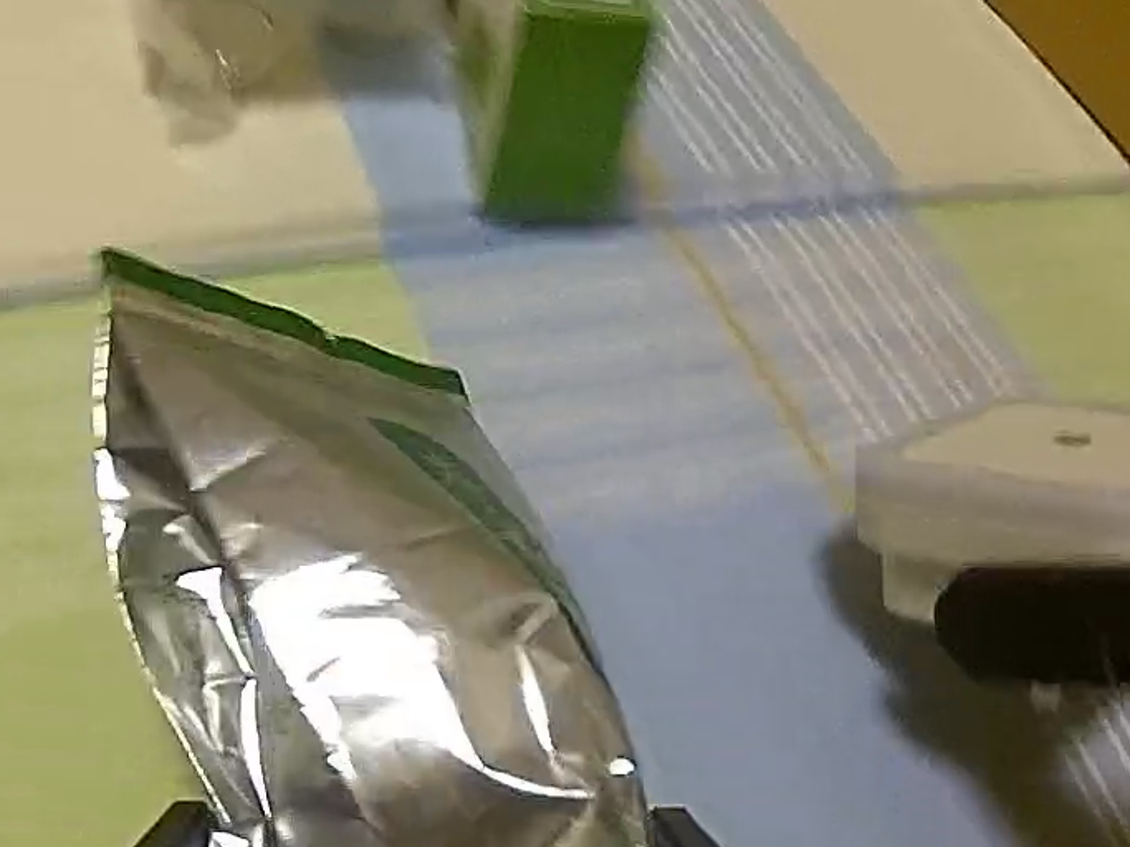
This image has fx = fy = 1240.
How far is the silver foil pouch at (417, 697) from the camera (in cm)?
13.5
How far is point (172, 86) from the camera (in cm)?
27.8
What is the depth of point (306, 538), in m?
0.141
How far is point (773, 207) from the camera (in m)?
0.288
